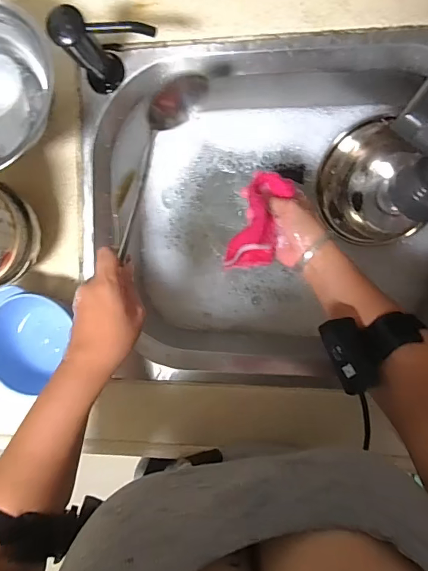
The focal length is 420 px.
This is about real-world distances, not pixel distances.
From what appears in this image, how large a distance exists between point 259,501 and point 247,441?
253 mm

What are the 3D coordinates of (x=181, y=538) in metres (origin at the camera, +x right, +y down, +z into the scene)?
(-0.019, 0.144, 0.241)

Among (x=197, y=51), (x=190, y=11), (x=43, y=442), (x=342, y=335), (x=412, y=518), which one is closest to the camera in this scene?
(x=412, y=518)

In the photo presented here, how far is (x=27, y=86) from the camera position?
47.4 centimetres

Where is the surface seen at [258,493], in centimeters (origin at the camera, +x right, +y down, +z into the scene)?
(2.7, 12.8, 26.1)

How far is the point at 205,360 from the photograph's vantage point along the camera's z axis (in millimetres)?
565

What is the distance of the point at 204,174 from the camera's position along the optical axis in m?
0.630

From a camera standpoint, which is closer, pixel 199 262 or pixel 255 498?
pixel 255 498

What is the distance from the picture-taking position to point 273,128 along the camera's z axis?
607mm

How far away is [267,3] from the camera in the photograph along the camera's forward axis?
18.41 inches

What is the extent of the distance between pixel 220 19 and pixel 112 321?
0.355 m

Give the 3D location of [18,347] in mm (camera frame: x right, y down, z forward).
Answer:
(-234, 74, 505)

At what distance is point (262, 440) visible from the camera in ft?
1.638

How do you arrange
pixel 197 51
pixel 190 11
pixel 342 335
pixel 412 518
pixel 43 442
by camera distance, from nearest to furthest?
pixel 412 518 < pixel 43 442 < pixel 342 335 < pixel 190 11 < pixel 197 51

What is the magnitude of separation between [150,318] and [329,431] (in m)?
0.290

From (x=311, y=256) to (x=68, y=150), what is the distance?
0.314 m

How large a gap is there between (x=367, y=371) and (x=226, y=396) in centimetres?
18.7

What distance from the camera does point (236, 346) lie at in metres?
0.619

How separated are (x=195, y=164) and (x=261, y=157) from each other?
9.7 centimetres

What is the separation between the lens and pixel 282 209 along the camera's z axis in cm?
49.2

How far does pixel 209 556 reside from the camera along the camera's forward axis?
230 millimetres

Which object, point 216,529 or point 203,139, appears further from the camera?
point 203,139
